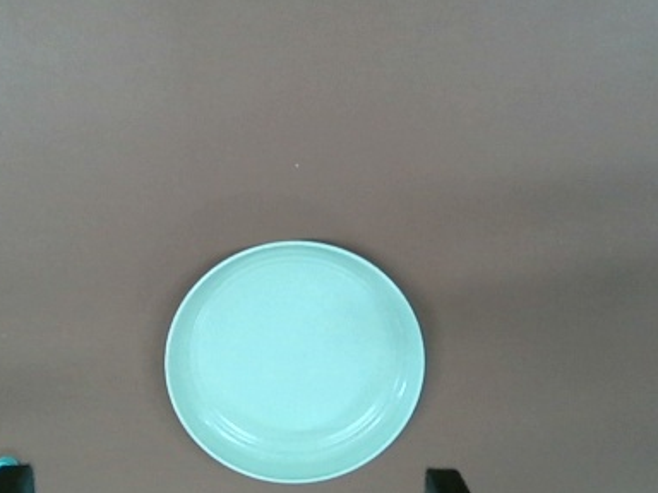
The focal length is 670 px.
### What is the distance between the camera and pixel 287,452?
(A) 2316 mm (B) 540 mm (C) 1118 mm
B

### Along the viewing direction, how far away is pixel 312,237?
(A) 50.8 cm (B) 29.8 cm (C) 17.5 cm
A

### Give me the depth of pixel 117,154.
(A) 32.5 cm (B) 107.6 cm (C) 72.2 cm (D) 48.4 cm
D

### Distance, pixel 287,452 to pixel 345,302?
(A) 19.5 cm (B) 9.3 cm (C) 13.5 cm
C

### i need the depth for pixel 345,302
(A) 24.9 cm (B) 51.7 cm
B

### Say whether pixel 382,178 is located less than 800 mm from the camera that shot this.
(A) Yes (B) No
A

